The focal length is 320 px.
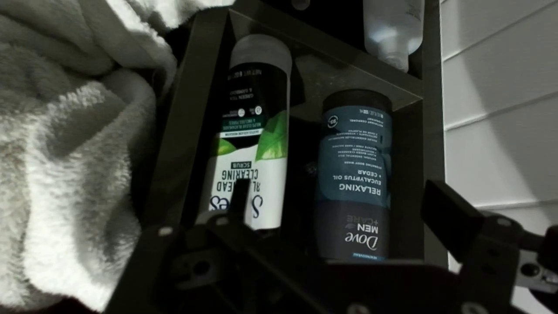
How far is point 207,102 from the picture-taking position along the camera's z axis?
19.4 centimetres

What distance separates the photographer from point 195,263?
0.368 feet

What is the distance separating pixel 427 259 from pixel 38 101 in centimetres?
26.5

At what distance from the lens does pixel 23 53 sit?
16.8 cm

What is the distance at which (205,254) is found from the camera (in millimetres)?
112

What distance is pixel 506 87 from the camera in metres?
0.24

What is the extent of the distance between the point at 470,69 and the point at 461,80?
10mm

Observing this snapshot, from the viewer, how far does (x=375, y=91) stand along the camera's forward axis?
273 millimetres

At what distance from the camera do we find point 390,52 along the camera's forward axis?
0.28m

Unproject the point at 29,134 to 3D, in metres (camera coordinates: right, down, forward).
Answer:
(-0.105, -0.009, 0.134)

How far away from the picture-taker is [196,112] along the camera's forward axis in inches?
7.45

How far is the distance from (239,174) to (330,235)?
9.1 cm

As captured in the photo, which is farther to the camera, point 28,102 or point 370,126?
point 370,126

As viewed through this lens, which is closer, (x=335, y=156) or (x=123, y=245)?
(x=123, y=245)

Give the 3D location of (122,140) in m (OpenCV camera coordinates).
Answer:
(-0.074, -0.008, 0.151)

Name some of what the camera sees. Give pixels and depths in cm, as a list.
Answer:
- pale fluffy towel (79,183): 13.5 cm
- dark blue Dove bottle (353,174): 25.2 cm

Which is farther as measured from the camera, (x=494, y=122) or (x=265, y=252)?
(x=494, y=122)

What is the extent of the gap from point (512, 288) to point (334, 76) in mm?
208
